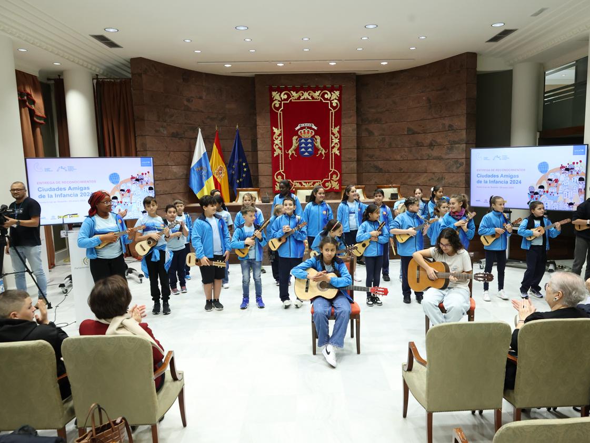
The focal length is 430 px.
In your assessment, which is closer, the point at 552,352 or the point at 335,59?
the point at 552,352

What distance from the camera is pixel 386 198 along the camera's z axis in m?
8.87

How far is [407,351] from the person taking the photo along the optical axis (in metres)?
4.21

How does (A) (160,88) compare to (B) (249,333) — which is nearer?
(B) (249,333)

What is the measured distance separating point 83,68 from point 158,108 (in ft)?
5.12

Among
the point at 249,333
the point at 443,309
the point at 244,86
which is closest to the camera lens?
the point at 443,309

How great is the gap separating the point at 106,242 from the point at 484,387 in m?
3.82

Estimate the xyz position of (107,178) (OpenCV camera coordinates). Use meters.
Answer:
(-2.99, -0.68, 6.90)

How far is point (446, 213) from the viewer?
581cm

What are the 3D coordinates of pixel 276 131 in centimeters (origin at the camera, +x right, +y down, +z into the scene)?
(-45, -217, 1036)

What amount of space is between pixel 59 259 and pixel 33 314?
7.18 meters

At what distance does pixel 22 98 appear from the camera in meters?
7.83

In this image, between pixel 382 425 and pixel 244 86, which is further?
pixel 244 86

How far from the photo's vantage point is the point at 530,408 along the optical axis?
9.29ft

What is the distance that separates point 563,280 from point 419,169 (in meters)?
7.47

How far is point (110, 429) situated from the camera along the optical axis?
2222mm

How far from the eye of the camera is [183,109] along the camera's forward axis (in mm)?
9525

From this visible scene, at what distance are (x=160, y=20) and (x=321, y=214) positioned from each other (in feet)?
12.0

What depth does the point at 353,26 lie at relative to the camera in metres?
6.74

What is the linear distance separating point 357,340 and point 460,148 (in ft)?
20.7

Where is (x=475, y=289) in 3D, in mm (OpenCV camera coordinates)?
(2674, 1006, 6317)

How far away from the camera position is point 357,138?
1078 centimetres

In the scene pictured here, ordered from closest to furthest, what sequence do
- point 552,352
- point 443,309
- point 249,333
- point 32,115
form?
point 552,352 < point 443,309 < point 249,333 < point 32,115
